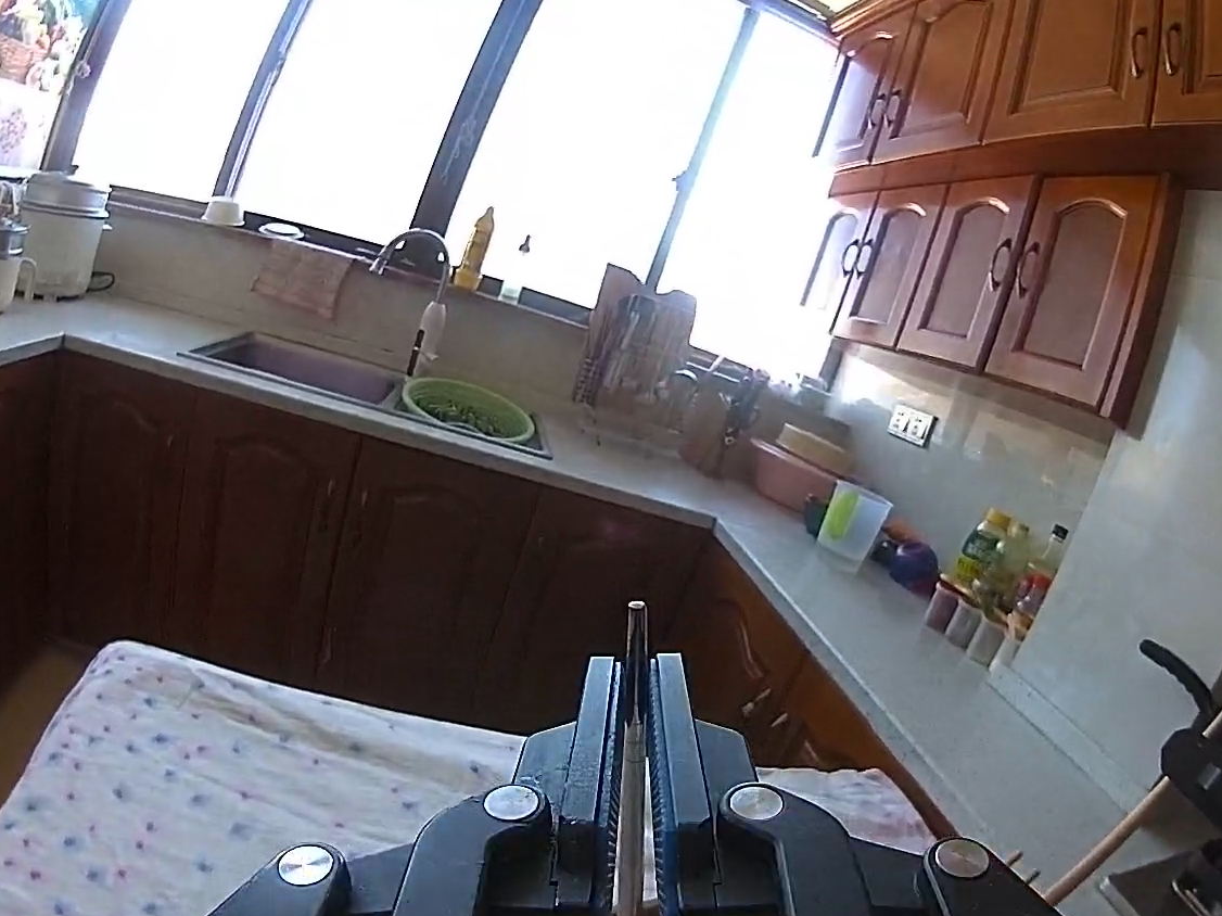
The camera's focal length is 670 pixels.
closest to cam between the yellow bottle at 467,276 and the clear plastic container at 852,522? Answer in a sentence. Comparing the yellow bottle at 467,276 with the clear plastic container at 852,522, the nearer to the camera is the clear plastic container.
